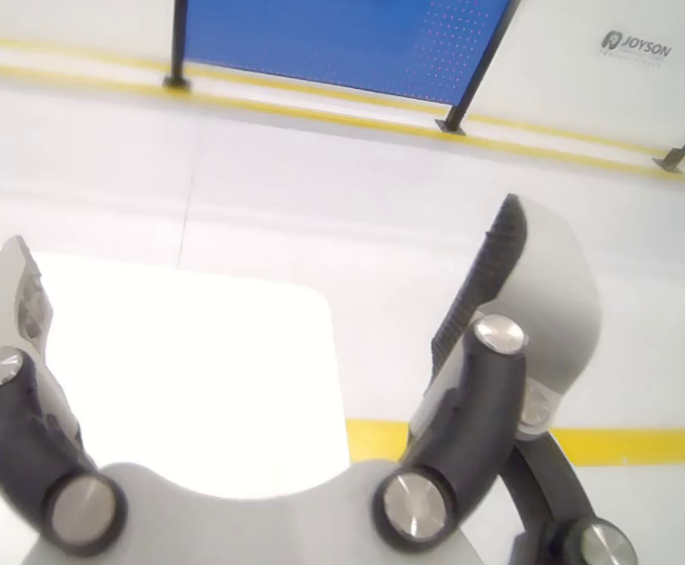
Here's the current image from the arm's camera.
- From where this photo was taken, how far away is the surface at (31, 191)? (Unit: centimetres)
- 123.4cm.
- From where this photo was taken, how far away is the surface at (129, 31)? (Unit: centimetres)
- 169.0cm.
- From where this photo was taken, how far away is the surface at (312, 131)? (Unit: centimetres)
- 187.4cm.
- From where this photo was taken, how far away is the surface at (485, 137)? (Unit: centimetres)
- 227.2cm.
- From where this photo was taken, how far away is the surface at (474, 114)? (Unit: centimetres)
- 233.1cm.
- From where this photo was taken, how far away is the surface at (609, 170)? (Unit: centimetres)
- 236.5cm.
